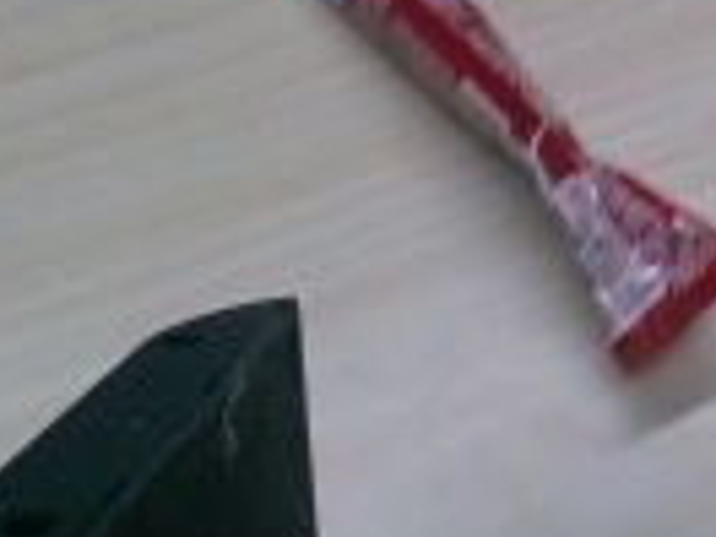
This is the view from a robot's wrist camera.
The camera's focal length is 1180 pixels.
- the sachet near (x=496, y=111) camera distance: 8.4 in
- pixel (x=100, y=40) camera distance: 10.2 in
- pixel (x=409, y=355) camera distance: 7.8 in
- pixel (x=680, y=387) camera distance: 7.2 in
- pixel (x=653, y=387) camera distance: 7.3 in
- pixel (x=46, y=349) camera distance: 8.5 in
